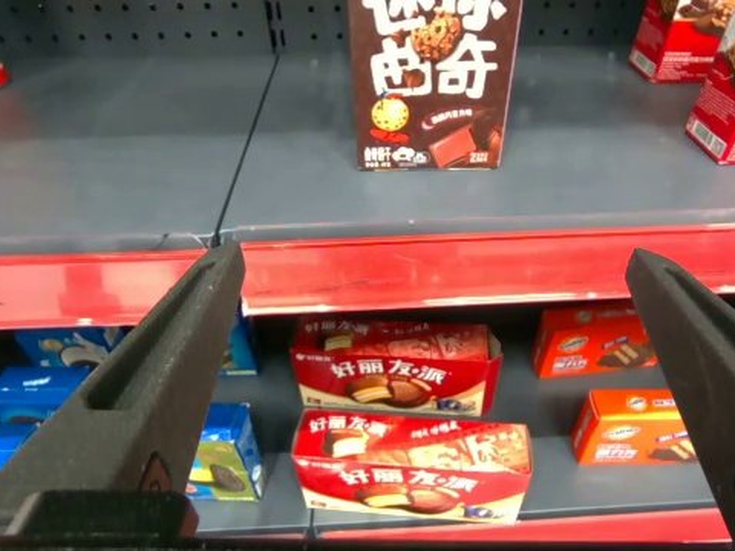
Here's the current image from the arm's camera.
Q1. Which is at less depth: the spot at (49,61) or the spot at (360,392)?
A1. The spot at (49,61).

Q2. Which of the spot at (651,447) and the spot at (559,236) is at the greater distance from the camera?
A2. The spot at (651,447).

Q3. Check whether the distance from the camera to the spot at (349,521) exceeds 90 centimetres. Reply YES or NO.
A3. NO.

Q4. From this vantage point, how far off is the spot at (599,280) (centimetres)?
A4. 28.0 centimetres.

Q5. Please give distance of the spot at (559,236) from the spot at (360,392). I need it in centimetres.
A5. 42.9 centimetres.

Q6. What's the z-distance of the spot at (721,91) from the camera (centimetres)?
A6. 30.3 centimetres.

